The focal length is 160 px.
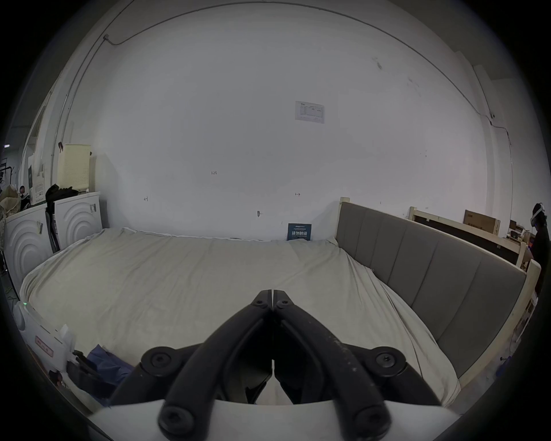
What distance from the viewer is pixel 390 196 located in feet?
3.925

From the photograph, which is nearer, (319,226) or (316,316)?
(316,316)

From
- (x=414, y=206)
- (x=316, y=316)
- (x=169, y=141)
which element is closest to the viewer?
(x=316, y=316)

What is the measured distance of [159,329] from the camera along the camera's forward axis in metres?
0.314

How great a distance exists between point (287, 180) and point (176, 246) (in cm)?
85.6

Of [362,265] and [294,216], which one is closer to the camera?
[362,265]

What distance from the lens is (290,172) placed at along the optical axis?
112.0 centimetres

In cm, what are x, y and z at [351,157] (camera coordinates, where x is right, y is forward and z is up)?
(58.4, 111.2, 49.2)

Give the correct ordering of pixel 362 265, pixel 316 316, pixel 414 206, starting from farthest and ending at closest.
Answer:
pixel 414 206, pixel 362 265, pixel 316 316

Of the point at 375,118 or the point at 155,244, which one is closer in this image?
the point at 155,244

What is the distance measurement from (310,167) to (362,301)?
0.925 meters

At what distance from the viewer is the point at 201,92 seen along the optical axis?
928 millimetres

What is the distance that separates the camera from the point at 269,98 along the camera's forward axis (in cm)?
98.3

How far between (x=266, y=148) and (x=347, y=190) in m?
0.682

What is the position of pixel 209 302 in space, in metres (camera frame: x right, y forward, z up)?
(-0.224, 0.474, -0.272)

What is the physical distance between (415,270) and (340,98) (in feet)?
4.226

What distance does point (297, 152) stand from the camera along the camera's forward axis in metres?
1.091

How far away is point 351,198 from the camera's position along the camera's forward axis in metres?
1.185

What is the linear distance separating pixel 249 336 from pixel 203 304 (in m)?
0.507

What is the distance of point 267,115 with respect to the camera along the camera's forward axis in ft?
3.334

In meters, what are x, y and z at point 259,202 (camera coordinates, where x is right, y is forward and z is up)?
(-0.116, 1.154, 0.134)

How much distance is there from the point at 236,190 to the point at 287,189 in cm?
36.4

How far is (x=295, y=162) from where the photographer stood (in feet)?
3.631
